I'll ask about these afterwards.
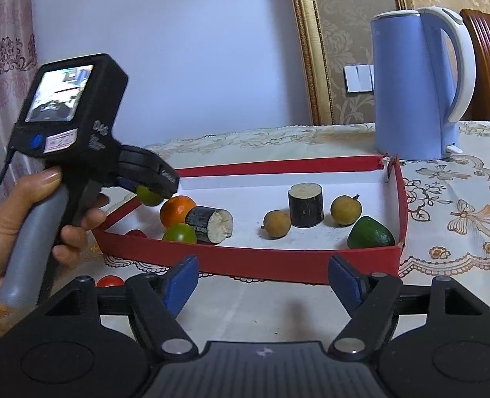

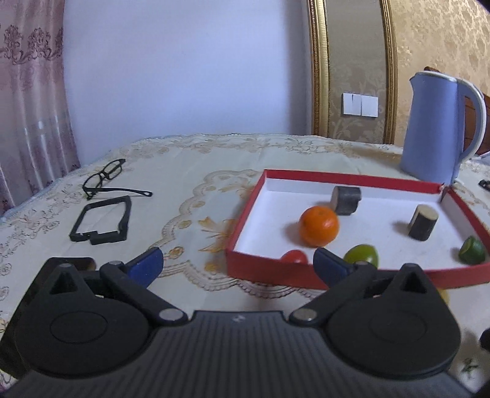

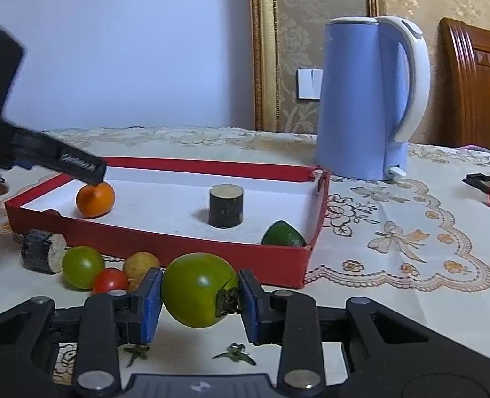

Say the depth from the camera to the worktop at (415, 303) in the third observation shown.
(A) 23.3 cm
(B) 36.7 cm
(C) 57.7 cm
(A)

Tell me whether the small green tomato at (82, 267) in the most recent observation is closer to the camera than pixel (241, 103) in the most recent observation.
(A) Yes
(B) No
(A)

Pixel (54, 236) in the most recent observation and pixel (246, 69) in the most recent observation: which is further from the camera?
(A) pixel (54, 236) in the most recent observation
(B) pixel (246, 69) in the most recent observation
(B)

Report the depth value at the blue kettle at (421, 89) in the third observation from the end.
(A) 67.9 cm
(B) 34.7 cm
(B)

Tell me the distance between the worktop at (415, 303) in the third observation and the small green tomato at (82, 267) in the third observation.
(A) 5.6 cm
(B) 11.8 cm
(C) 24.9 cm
(C)

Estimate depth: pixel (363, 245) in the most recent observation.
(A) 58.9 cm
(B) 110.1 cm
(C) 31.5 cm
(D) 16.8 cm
(C)

